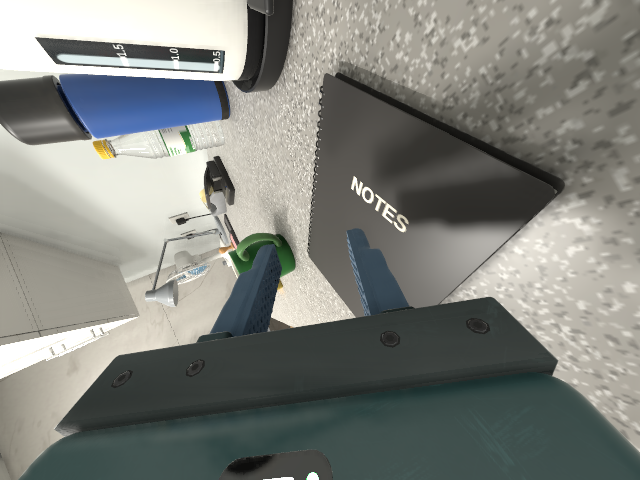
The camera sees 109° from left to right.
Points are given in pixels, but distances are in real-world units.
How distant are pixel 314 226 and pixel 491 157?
18.5 cm

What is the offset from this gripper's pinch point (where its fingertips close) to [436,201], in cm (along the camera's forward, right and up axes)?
(-2.8, 6.8, 2.7)

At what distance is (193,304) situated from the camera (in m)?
1.97

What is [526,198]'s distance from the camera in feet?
0.30

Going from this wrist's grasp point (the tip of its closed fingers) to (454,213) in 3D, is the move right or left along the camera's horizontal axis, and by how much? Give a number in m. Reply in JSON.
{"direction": "right", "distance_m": 0.074}

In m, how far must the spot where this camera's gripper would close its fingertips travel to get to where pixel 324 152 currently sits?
0.09

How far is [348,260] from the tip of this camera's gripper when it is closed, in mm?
83

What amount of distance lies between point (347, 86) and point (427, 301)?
15.1 centimetres

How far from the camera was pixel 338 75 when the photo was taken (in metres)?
0.16

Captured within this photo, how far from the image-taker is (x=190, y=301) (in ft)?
6.45

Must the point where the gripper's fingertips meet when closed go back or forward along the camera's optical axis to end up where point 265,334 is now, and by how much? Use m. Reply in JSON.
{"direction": "back", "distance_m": 0.087}

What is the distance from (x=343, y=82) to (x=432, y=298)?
0.15 meters

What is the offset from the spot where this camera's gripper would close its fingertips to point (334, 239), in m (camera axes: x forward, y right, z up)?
(0.083, 0.020, 0.007)

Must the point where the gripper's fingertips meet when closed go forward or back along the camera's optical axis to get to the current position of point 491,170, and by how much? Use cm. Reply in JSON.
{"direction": "back", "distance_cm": 5.5}

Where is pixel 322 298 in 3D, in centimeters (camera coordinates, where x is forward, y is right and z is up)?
(36.7, 0.4, -9.4)

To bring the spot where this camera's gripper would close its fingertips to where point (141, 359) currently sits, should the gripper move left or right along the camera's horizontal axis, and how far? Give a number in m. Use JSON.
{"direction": "left", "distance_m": 0.047}

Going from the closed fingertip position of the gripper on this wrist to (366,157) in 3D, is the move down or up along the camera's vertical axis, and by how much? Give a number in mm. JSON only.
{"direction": "up", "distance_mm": 62}

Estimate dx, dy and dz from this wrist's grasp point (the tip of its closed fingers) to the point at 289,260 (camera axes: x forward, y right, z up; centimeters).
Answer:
(24.3, -4.8, -2.9)

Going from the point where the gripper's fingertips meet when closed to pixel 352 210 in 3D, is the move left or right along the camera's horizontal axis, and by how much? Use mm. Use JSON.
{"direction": "right", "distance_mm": 32}

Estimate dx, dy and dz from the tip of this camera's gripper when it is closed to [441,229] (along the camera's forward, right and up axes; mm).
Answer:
(-24, 73, 12)
